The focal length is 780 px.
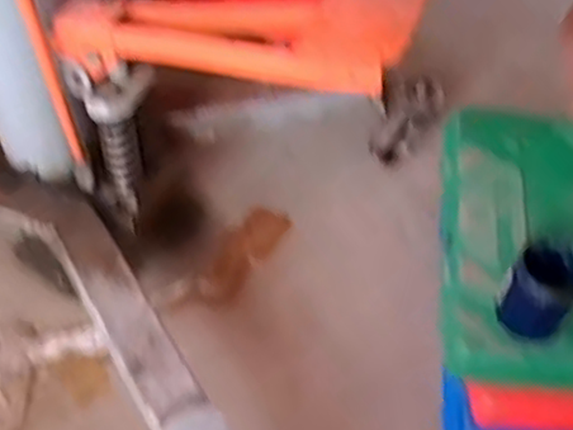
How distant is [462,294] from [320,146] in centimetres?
35.6

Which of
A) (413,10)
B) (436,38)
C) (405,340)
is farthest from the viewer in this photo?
(436,38)

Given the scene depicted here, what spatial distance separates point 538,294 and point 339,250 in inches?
14.55

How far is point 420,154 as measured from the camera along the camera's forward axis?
1.015 metres

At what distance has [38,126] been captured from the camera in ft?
2.611

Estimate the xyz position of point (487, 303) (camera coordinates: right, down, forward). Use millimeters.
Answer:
(171, 76, 667)

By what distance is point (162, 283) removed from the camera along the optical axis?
2.995 feet

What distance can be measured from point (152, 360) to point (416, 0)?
0.380 m

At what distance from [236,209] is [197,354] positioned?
0.196m

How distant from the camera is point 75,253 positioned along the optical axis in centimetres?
76.8

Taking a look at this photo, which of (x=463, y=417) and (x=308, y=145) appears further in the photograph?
(x=308, y=145)

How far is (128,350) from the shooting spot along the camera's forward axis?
2.301 feet

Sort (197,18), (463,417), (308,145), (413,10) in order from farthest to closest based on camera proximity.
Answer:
(308,145), (463,417), (197,18), (413,10)

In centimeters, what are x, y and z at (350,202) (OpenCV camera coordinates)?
(8.0, -1.6, 97.8)

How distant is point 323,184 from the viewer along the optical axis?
3.210 ft

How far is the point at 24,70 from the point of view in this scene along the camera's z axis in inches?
30.18

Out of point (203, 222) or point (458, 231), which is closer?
point (458, 231)

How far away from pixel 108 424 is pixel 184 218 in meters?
0.269

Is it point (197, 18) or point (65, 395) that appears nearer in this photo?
point (197, 18)

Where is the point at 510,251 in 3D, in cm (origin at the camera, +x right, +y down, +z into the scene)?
(20.2, 3.3, 70.4)

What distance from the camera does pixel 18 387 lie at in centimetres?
82.9

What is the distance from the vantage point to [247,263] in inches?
36.76

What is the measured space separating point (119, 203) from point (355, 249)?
0.956 ft
